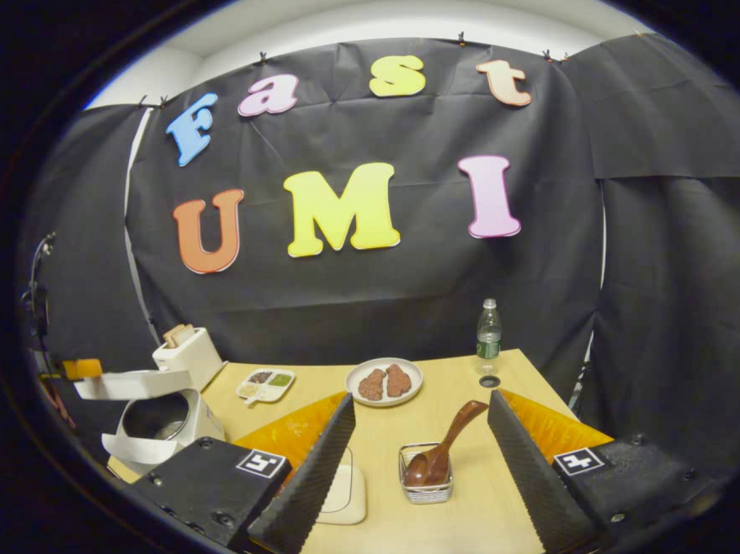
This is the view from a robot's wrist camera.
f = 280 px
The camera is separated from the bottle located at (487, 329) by 59.1 centimetres.
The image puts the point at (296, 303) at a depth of 86.7 centimetres.
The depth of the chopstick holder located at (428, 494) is 24.9 centimetres.
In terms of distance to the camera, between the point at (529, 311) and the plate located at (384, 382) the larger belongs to the point at (529, 311).
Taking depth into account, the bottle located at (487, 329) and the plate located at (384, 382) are 30.4 centimetres apart.
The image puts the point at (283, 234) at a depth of 85.3 centimetres.
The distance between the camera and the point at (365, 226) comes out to 84.3 centimetres.
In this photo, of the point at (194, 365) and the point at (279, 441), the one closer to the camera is the point at (279, 441).
